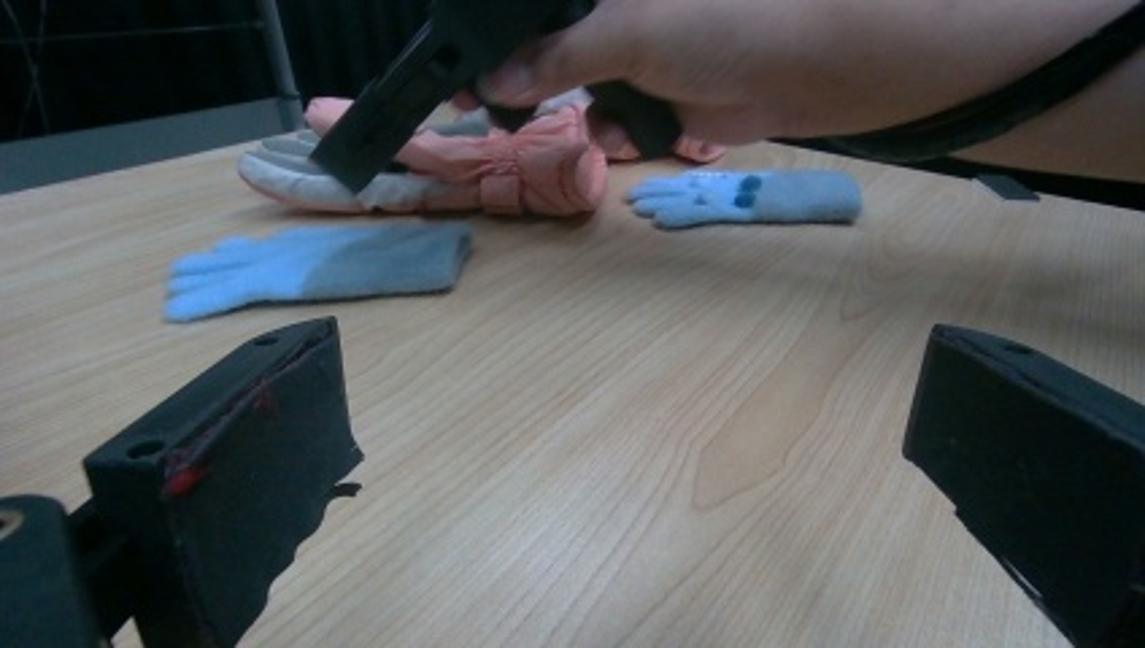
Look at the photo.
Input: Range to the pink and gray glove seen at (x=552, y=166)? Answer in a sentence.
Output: It's 31.4 cm away.
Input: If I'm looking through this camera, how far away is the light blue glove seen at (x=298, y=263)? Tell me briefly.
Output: 27.5 cm.
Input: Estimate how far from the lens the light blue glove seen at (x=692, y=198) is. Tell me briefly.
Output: Around 34.9 cm.
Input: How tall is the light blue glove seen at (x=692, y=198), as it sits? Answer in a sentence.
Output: It stands 1.6 cm high.
